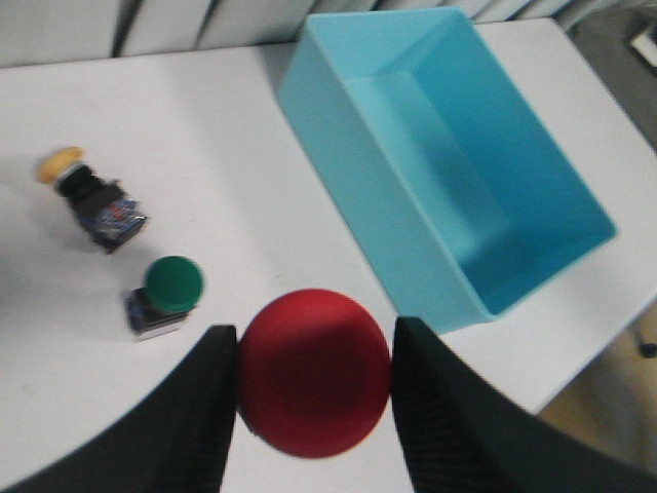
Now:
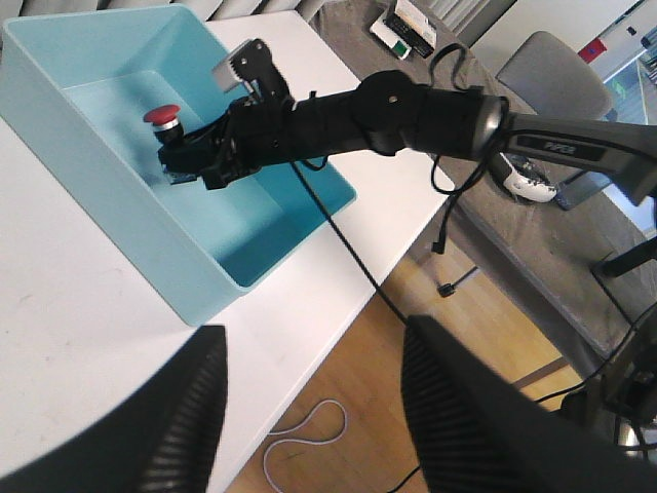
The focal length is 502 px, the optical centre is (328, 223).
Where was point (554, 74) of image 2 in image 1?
out of view
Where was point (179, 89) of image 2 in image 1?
[431, 93]
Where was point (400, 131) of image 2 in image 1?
out of view
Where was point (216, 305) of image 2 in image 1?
[450, 325]
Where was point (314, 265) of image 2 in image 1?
[543, 301]
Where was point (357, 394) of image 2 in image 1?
hidden
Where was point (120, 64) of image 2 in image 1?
[383, 63]
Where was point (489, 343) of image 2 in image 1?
out of view
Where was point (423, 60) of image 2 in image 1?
out of view
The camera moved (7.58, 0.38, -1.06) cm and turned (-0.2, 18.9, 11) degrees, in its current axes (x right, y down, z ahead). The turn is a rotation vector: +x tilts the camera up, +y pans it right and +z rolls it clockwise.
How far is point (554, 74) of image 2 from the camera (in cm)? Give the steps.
Match in image 1: out of view, so can't triangulate
Estimated depth: about 195.5 cm
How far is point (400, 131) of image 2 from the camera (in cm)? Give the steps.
Match in image 1: out of view, so can't triangulate
Estimated depth: about 42.7 cm
